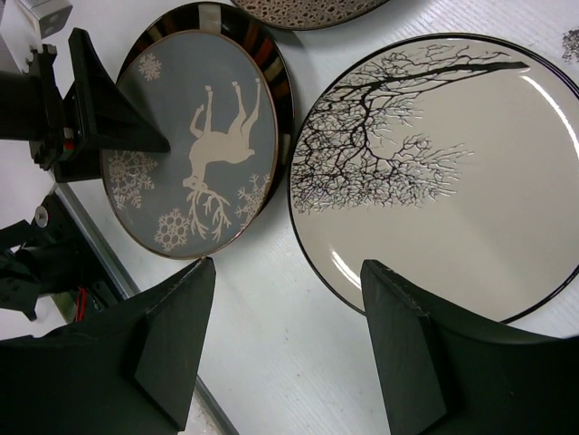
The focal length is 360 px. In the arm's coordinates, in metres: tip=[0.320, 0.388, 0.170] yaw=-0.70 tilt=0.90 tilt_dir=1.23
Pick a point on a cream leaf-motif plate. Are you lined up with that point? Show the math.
Cream leaf-motif plate: pixel (435, 165)
Spot straight below the gripper: (367, 234)
Error right in the image ≈ 0.051 m
Error up in the image ≈ 0.053 m
Image right, in the arm's axes = (cos(yaw), sin(yaw)) = (cos(-0.70), sin(-0.70)) = (0.765, -0.644)
Image up, in the arm's axes = (-sin(yaw), cos(yaw)) = (0.644, 0.765)
Move = error right * image right + error up * image up = 0.051 * (0.765, -0.644) + 0.053 * (0.644, 0.765) = (0.073, 0.008) m
New position = tip + move = (0.320, 0.388) + (0.073, 0.008) = (0.393, 0.396) m
Length of the move = sqrt(0.073^2 + 0.008^2) = 0.073 m
Lined up (within 0.02 m)? 0.073 >= 0.02, so no
